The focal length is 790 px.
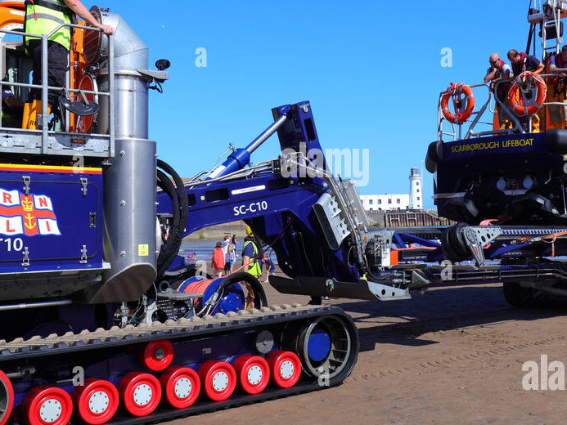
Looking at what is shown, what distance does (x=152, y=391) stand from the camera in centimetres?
785

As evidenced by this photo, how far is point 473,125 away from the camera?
13963 millimetres

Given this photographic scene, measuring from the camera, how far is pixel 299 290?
11143 millimetres

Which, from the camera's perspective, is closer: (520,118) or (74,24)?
(74,24)

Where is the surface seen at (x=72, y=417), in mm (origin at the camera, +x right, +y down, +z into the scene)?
(-1986, 1933, 7593)

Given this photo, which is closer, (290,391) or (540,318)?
(290,391)

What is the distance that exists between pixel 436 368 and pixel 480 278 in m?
2.39

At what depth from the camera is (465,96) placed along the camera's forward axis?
1376cm

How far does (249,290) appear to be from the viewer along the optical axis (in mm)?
10254

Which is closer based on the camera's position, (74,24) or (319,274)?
(74,24)

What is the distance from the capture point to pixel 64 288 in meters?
7.51

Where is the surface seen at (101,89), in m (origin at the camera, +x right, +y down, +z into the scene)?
(-1.78, -1.21, 7.84)

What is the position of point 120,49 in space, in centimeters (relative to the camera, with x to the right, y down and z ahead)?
(-159, -160, 779)

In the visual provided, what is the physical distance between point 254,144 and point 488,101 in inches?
223

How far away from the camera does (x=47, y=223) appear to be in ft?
23.6

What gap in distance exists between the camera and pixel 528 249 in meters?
12.9

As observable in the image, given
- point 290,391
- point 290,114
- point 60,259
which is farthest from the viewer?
point 290,114

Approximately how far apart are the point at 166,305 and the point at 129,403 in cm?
167

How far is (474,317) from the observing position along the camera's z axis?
15026 millimetres

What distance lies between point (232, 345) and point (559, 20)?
9498mm

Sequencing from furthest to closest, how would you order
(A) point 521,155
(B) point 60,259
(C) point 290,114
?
(A) point 521,155 → (C) point 290,114 → (B) point 60,259

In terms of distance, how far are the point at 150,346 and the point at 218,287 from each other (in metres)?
1.82

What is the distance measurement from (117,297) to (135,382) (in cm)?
85
